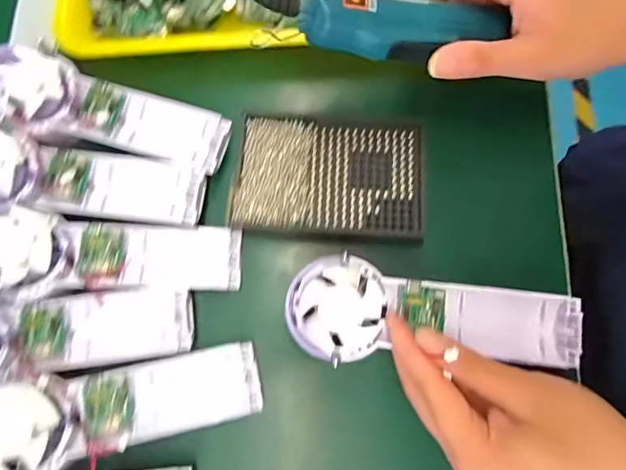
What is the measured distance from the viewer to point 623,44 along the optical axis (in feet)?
0.91

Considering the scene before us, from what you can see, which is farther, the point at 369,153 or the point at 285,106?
the point at 285,106

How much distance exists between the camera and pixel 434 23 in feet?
0.94

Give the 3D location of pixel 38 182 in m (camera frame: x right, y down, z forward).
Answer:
(-0.195, -0.038, 0.307)

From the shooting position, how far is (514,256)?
355mm

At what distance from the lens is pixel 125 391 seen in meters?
0.28

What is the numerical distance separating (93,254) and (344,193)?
180 mm

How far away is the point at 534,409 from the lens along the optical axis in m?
0.24

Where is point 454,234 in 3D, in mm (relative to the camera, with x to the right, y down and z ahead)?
(113, 0, 369)

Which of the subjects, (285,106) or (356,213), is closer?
(356,213)

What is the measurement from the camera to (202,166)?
0.32 meters

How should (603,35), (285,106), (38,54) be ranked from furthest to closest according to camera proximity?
(285,106) → (38,54) → (603,35)

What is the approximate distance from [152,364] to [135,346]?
0.02 meters

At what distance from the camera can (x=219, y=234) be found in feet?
1.04

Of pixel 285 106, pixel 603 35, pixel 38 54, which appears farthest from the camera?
pixel 285 106

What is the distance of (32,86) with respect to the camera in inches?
12.07

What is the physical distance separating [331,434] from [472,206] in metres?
0.68

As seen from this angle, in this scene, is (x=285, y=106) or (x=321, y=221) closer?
(x=321, y=221)

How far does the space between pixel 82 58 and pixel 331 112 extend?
201 millimetres

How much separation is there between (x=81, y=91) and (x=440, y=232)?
29.9 cm

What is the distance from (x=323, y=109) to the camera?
385mm

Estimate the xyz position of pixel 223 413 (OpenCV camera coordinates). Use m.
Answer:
(-0.057, 0.111, 0.278)

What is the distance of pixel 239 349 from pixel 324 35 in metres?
0.21
